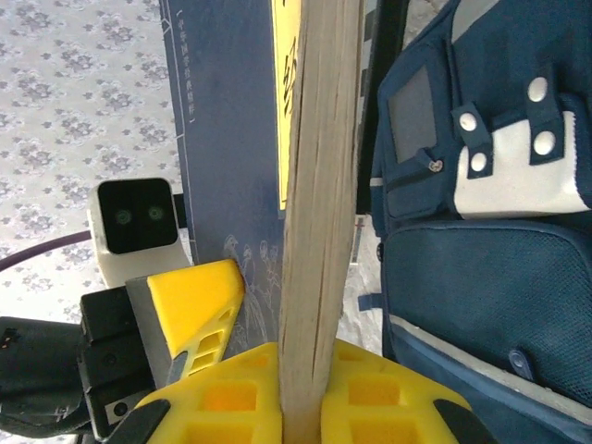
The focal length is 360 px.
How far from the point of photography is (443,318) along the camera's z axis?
319mm

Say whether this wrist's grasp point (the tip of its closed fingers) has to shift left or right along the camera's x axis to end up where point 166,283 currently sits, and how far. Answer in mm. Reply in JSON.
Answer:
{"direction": "left", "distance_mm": 51}

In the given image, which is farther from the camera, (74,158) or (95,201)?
(74,158)

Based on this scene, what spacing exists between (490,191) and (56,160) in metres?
0.685

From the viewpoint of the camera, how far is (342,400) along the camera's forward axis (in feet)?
0.207

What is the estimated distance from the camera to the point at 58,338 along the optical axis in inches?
8.79

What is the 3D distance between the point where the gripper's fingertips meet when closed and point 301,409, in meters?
0.031

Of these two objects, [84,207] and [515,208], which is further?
[84,207]

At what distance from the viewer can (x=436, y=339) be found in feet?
1.054

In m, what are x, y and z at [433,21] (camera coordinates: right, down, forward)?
(0.127, -0.188, 0.334)

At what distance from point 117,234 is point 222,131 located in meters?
0.099

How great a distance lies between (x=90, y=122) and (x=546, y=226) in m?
0.700

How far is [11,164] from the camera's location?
61.5 cm

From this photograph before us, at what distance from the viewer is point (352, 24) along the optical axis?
2.16 inches

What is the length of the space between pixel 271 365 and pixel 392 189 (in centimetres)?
36.7

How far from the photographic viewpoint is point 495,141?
261 mm

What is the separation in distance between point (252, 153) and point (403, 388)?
0.082 m

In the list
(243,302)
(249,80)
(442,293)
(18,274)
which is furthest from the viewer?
(18,274)

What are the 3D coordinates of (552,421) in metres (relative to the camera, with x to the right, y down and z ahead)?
(0.149, 0.116, 0.209)

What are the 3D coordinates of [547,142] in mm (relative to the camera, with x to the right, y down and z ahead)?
(151, -48, 215)

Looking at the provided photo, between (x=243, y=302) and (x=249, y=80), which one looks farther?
(x=243, y=302)

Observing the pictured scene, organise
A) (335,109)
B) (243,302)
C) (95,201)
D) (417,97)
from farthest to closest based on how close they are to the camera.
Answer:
(417,97), (95,201), (243,302), (335,109)

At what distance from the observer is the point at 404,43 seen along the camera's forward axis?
50.1 centimetres

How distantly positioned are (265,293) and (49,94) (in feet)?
2.263

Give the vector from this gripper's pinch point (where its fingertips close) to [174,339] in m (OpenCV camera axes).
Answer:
(-0.047, 0.008, 0.040)

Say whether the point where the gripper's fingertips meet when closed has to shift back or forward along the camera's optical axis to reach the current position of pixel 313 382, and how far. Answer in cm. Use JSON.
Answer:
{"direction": "back", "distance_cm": 3.0}

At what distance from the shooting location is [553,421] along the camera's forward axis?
0.682 feet
